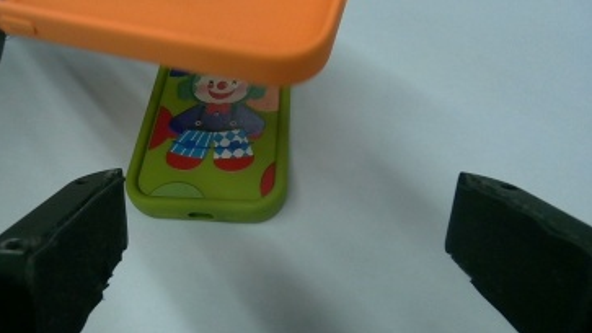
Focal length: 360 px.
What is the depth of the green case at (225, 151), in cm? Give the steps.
Actual size ~ 7.4 cm
Edge pixels: (139, 138), (288, 162)
Size in the image = sqrt((288 - 139)**2 + (162 - 138)**2) = 151 px
Distance from the camera = focal length * actual size / size in the image = 360 * 7.4 / 151 = 17.6 cm
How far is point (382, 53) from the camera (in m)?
0.208
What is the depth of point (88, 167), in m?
0.188
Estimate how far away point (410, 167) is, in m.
0.168
